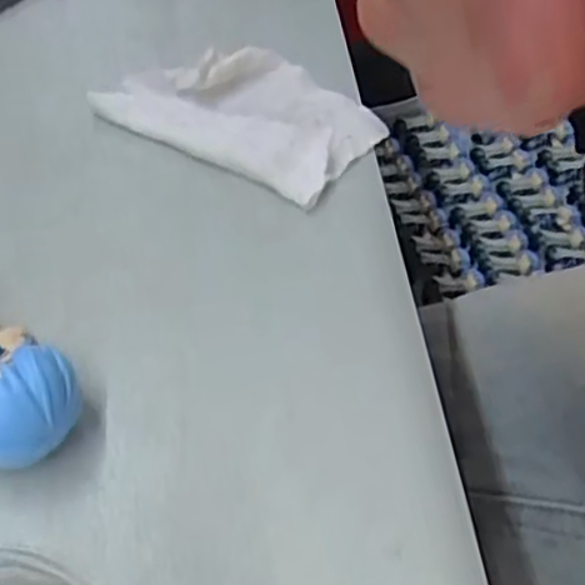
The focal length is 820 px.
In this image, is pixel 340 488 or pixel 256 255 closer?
pixel 340 488

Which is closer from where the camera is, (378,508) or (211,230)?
(378,508)

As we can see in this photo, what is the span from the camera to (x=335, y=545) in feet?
0.58

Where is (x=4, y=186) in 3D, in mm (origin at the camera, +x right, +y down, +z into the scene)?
(-83, -31, 231)

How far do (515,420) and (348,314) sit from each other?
160 millimetres

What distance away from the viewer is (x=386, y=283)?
21.0 centimetres

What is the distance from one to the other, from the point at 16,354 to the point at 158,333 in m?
0.04

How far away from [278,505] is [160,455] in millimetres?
28

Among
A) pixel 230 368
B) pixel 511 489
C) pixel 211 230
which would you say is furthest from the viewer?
pixel 511 489

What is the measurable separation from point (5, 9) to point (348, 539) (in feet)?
0.68

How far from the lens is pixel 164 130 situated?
235 mm

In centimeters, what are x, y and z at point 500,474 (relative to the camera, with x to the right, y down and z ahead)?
(8.0, 6.9, 33.1)

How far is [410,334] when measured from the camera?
0.20 meters

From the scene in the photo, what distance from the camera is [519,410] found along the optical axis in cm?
34.1

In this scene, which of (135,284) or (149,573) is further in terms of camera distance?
(135,284)

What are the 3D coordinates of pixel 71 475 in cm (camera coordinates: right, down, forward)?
(-4.9, 4.0, 18.4)

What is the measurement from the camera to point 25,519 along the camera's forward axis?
0.18 m

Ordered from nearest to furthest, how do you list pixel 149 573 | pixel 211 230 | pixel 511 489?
pixel 149 573
pixel 211 230
pixel 511 489

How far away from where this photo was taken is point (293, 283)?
0.688ft

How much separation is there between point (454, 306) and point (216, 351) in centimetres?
22.2

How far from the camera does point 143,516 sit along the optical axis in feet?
0.59

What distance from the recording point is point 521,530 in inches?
12.86
